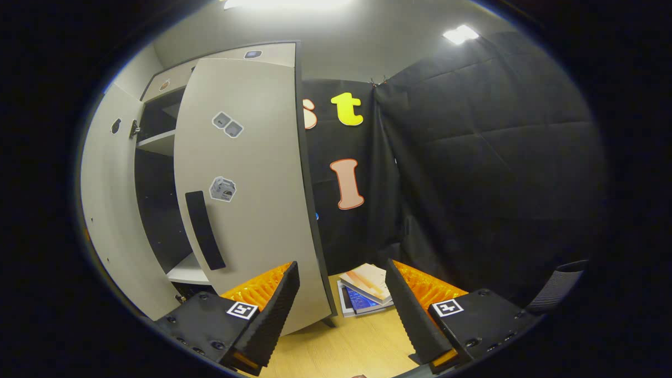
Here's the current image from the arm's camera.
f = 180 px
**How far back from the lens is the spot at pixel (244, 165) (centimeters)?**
28.5 cm

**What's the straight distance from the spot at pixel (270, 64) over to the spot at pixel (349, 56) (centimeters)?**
116.7 cm

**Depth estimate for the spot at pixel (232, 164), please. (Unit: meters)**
0.272 m

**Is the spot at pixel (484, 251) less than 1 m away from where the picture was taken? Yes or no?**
yes

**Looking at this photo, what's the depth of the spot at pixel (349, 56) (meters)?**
1.030 m

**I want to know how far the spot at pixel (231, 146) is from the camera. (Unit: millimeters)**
267 mm

